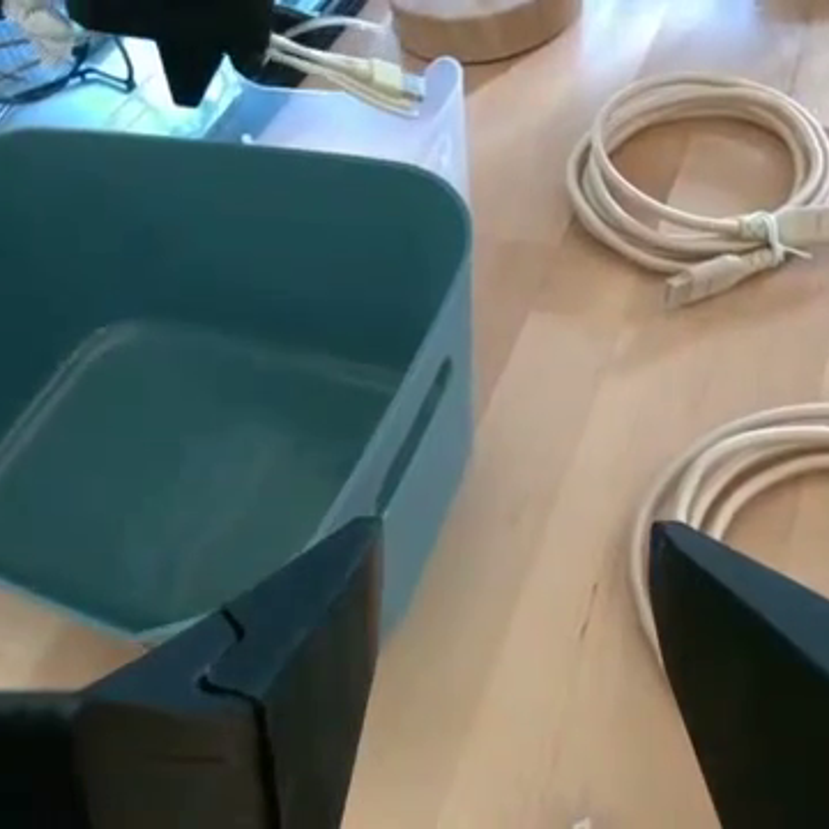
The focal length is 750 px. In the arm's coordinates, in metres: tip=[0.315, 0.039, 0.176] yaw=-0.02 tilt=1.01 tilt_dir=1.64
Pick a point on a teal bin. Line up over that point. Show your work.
Teal bin: at (95, 415)
Going straight down, the gripper lands at: (558, 801)
Error right in the image ≈ -0.223 m
Error up in the image ≈ 0.190 m
Image right, in the arm's axes = (cos(yaw), sin(yaw)) = (cos(-0.02), sin(-0.02)) = (1.000, -0.020)
Image up, in the arm's axes = (-sin(yaw), cos(yaw)) = (0.020, 1.000)
Move = error right × image right + error up × image up = -0.223 × (1.000, -0.020) + 0.190 × (0.020, 1.000) = (-0.219, 0.194) m
Goal = tip + move = (0.315, 0.039) + (-0.219, 0.194) = (0.096, 0.233) m
Distance to move = √((-0.219)² + 0.194²) = 0.293 m
Lined up already (within 0.02 m)? 0.293 ≥ 0.02, so no
